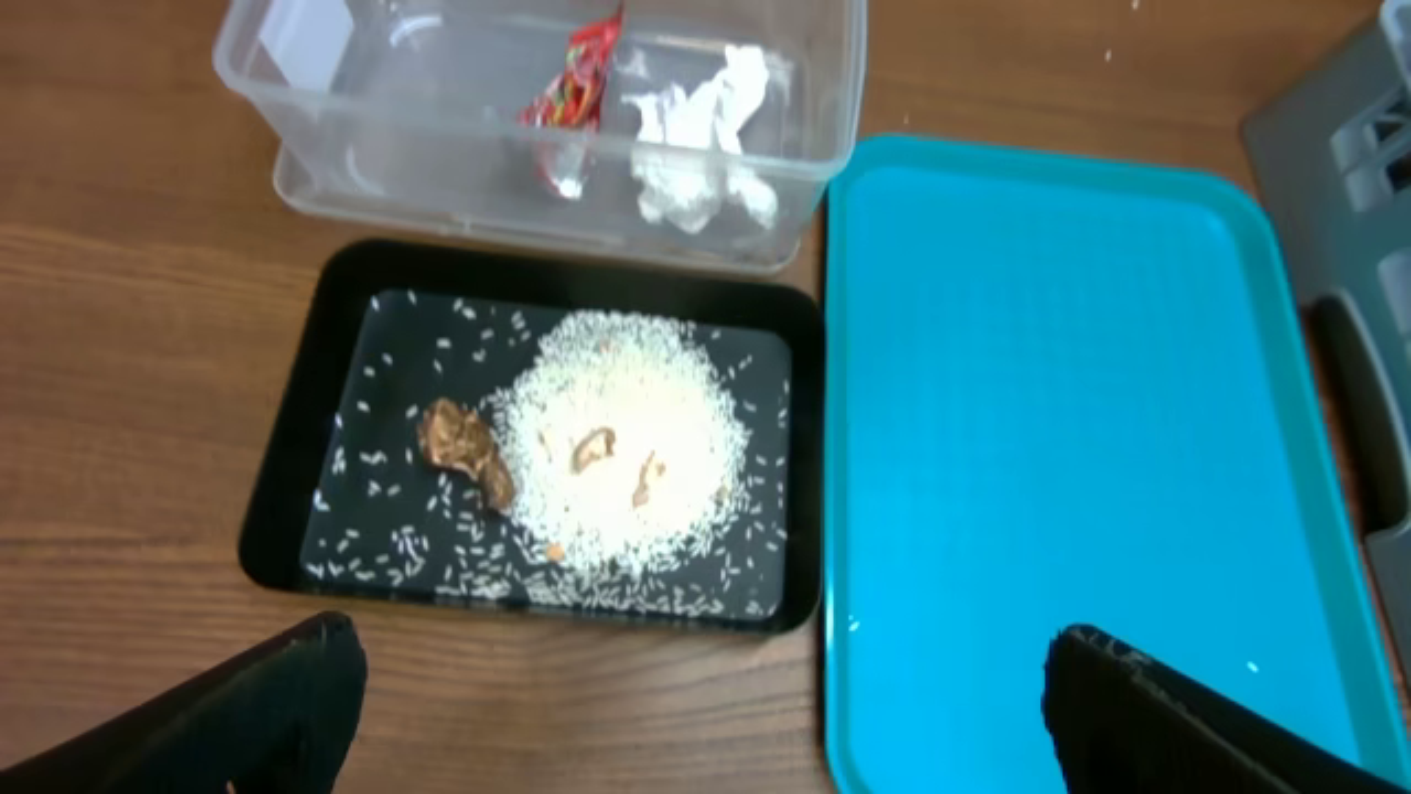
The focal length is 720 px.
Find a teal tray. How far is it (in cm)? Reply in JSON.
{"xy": [1081, 475], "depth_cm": 41.2}
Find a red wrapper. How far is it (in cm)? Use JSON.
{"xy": [565, 109], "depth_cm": 41.5}
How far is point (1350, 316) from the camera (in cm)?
43.7
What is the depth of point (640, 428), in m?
0.395
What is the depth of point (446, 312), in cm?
41.0
